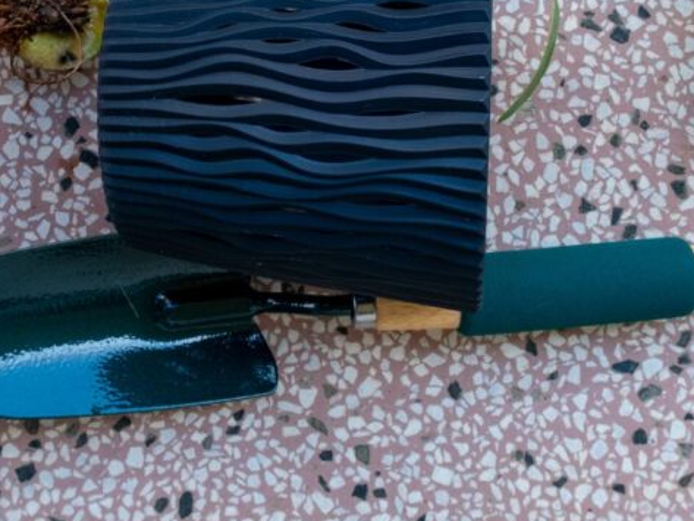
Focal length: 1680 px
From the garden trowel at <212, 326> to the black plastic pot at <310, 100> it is 12 cm.
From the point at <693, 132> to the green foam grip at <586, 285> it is 8 cm.
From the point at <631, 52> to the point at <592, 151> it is 4 cm.
